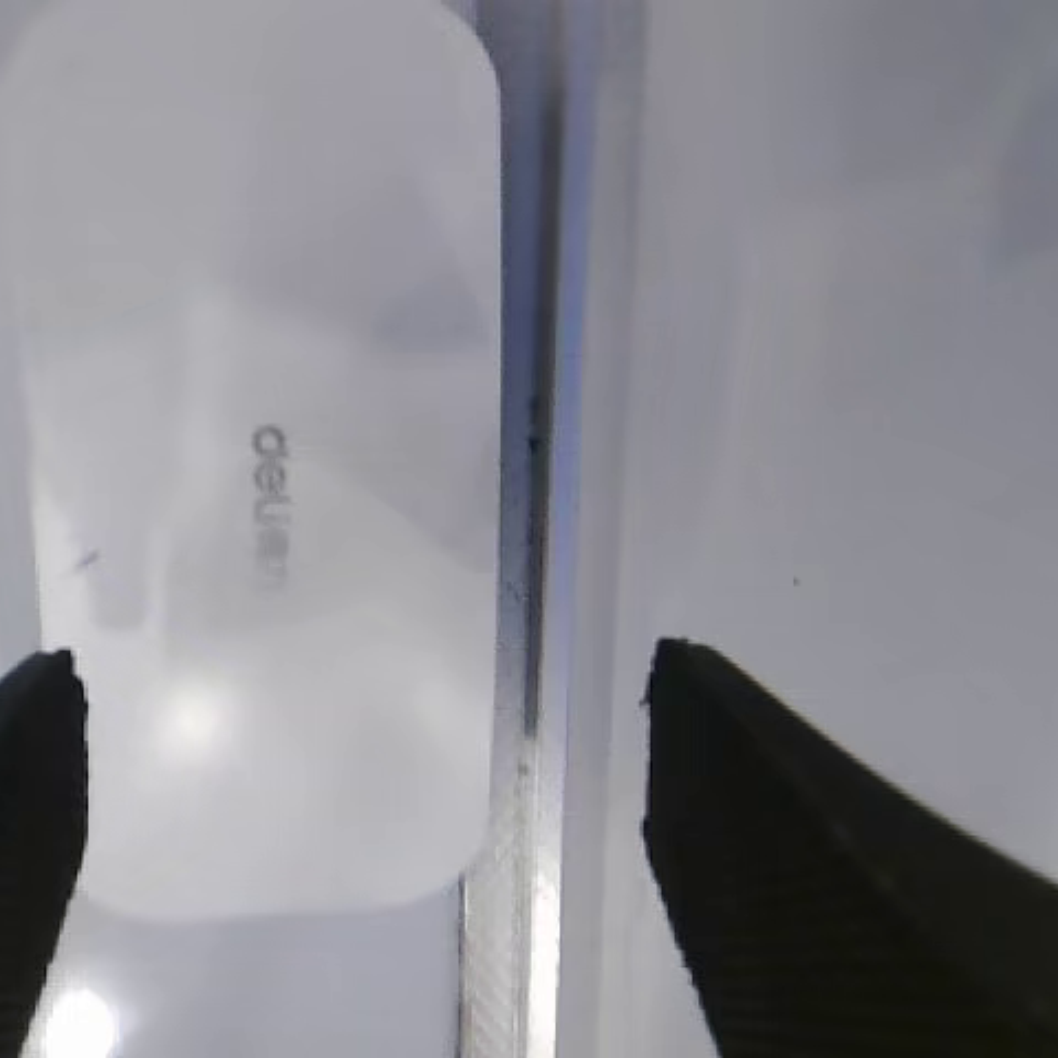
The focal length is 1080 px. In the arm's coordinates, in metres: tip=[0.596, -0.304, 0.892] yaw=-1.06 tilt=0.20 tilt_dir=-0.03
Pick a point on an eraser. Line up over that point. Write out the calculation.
Eraser: pixel (252, 483)
Where the gripper would land: (339, 619)
Gap right in the image ≈ -0.012 m
Gap up in the image ≈ 0.018 m
Image right, in the arm's axes = (cos(yaw), sin(yaw)) = (cos(-1.06), sin(-1.06)) = (0.489, -0.872)
Image up, in the arm's axes = (-sin(yaw), cos(yaw)) = (0.872, 0.489)
Move = gap right × image right + gap up × image up = -0.012 × (0.489, -0.872) + 0.018 × (0.872, 0.489) = (0.010, 0.019) m
New position = tip + move = (0.596, -0.304) + (0.010, 0.019) = (0.606, -0.285) m
Distance to move = √(0.010² + 0.019²) = 0.021 m
Lined up to begin with (within 0.02 m)? 0.021 ≥ 0.02, so no
